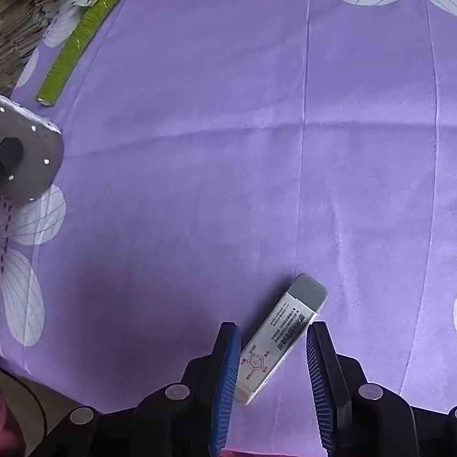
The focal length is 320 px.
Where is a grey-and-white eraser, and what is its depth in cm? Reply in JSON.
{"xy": [283, 336], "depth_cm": 12.9}
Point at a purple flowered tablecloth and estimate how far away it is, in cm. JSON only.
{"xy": [355, 127], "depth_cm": 14.8}
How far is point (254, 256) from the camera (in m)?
0.149
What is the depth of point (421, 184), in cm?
13.5
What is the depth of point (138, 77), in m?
0.199
